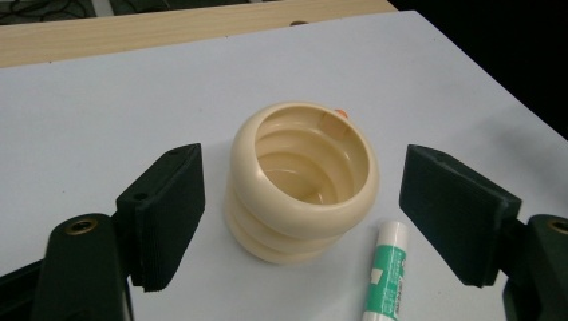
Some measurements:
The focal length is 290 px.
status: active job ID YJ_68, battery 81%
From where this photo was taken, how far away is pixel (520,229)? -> 7.1 cm or so.
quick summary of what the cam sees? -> A cream ringed cup sits on a white surface between two black gripper fingers, with a green and white glue stick-like tube near the bottom edge.
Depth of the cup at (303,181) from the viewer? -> Depth: 27.1 cm.
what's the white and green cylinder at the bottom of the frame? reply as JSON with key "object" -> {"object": "glue stick"}
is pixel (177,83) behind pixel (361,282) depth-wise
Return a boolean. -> True
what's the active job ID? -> The active job ID is YJ_68.
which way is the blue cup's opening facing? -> Cup is cream, not blue; opening faces up.
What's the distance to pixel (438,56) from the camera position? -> Depth: 46.7 cm.
